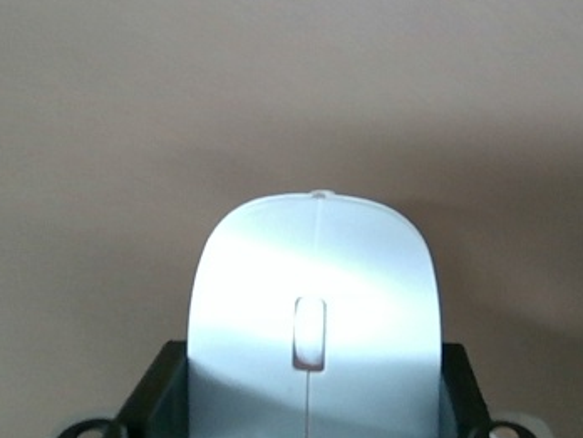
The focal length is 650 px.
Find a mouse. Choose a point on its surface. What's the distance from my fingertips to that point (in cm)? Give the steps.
Where the fingertips would meet: pixel (312, 375), depth ~ 16.4 cm
Mouse: pixel (312, 311), depth ~ 14.1 cm
Forward = object depth - fingertip depth = 14.1 - 16.4 = -2.3 cm
Right of the fingertips ~ 0.1 cm
Down from the fingertips ~ -2.3 cm
Total distance = sqrt(forward**2 + right**2 + down**2) = sqrt((-2.3)**2 + 0.1**2 + (-2.3)**2) = 3.3 cm
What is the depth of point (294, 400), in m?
0.141
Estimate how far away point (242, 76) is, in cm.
21.0
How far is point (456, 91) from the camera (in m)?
0.200
